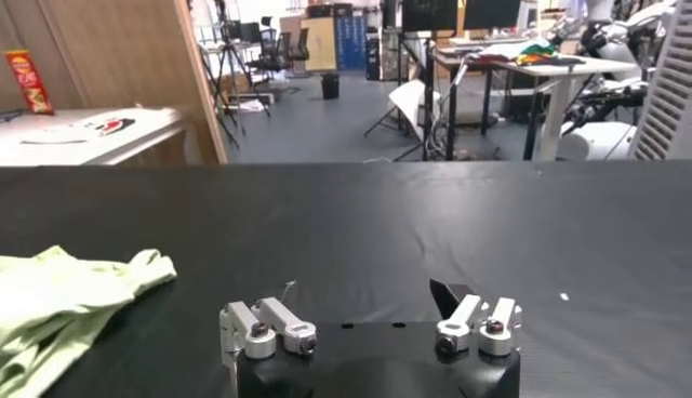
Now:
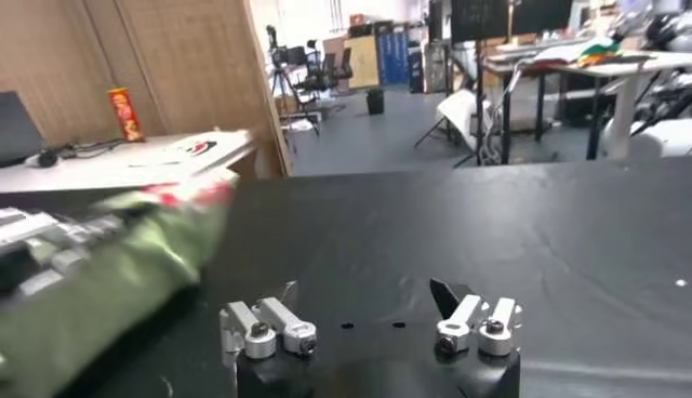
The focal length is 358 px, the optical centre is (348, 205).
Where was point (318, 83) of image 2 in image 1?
[272, 63]
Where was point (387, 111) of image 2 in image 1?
[342, 97]
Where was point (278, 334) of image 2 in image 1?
on the gripper
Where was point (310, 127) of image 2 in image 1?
[262, 108]
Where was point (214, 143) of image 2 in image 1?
[132, 121]
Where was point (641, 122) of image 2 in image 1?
[571, 123]
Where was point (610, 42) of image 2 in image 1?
[547, 44]
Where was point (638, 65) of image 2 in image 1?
[568, 68]
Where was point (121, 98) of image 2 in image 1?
[22, 62]
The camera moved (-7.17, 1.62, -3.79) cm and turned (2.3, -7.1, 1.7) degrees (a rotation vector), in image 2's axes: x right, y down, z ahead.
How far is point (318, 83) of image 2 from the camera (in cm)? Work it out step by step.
Same point in image 1: (272, 63)
Lens distortion: small
With the camera's turn undone = (272, 63) rotated by (-2.3, 7.1, -1.7) degrees = (314, 83)
Disparity in x = 314 − 318 = -4 px, too small to triangulate
Depth ≈ 617.0 cm
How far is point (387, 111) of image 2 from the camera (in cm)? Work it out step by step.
Same point in image 1: (342, 97)
Lens distortion: small
With the camera's turn undone = (342, 97) rotated by (-2.3, 7.1, -1.7) degrees = (383, 112)
Disparity in x = 383 − 387 = -4 px, too small to triangulate
Depth ≈ 514.7 cm
